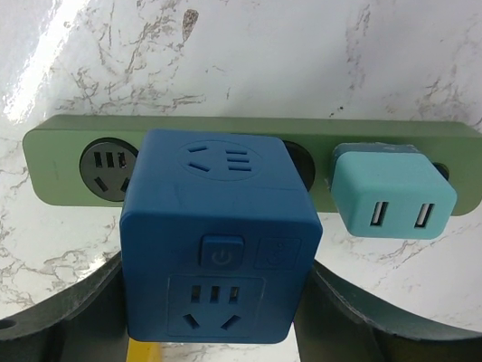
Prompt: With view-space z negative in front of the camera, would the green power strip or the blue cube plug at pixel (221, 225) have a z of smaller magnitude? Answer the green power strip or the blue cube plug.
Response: The blue cube plug

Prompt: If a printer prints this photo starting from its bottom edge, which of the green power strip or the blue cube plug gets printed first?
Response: The blue cube plug

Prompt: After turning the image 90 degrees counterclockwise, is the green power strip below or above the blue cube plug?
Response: Below

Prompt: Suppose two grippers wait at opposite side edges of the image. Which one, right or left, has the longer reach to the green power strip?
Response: Right

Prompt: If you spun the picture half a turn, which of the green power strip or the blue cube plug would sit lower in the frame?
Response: The green power strip

